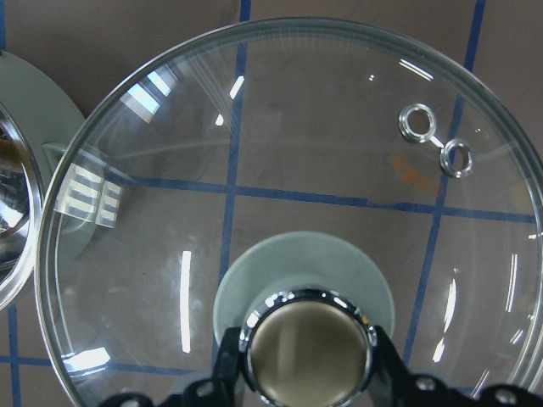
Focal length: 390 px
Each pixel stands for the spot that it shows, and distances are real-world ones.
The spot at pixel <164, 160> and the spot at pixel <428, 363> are 0.350 m apart.
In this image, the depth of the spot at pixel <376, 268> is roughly 0.151 m.
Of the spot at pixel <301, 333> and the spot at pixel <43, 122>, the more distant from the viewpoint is the spot at pixel <43, 122>.
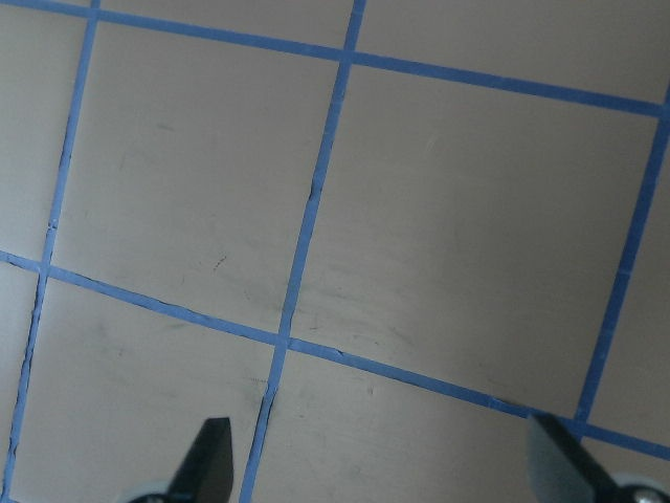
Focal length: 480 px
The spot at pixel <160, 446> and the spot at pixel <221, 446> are 0.353 m apart.
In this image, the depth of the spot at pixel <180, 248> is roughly 0.424 m.
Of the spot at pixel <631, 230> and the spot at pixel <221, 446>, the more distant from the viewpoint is the spot at pixel <631, 230>.
